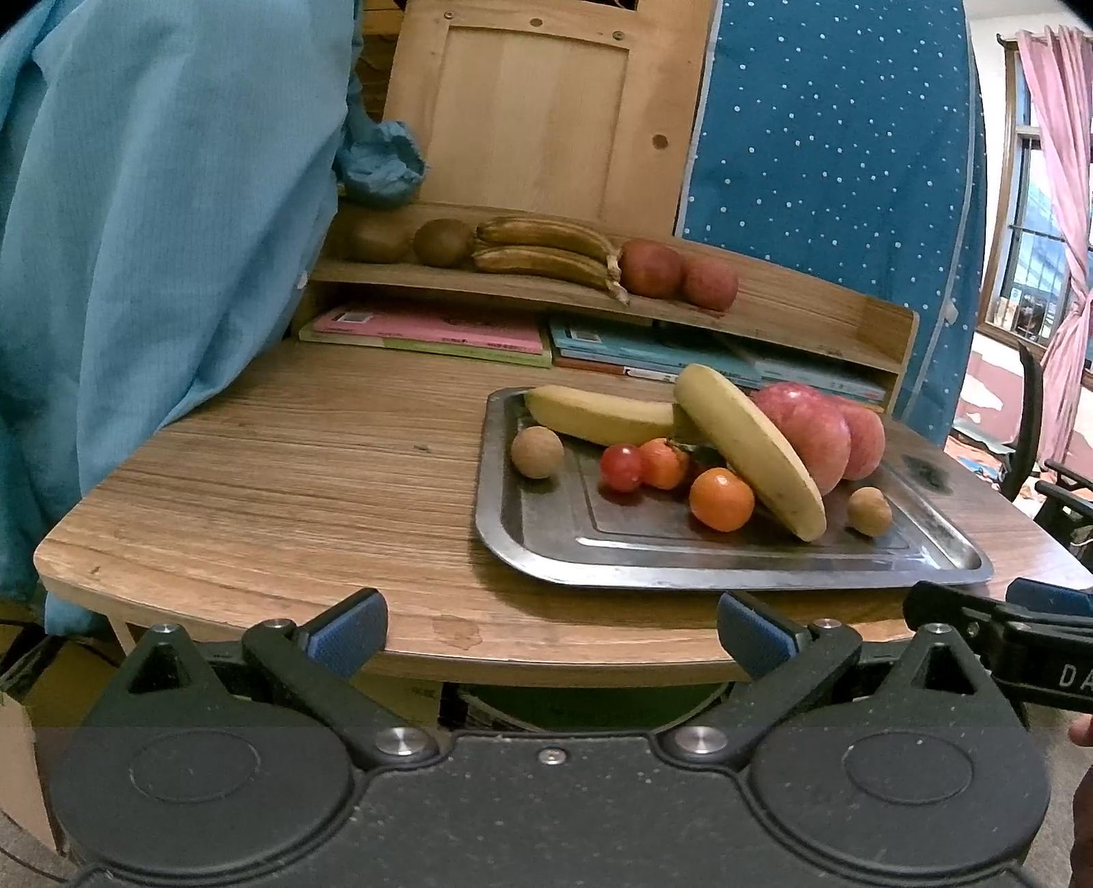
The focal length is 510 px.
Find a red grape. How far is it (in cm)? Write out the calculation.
Pixel: (620, 464)
Edges: (619, 492), (623, 444)
Span in the image = √((623 − 619)² + (492 − 444)²) = 48 px
Actual span ≈ 2.4 cm
Distance = focal length × actual span ÷ span in the image = 510 × 2.4 ÷ 48 = 25.5 cm
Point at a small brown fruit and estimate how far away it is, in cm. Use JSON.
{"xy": [867, 507], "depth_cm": 25.3}
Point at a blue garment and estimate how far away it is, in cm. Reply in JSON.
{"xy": [172, 140], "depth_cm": 18.7}
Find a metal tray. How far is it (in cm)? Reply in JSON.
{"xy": [563, 531], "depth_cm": 22.4}
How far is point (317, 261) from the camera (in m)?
0.425
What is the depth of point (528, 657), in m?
0.155
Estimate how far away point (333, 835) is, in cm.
4.0
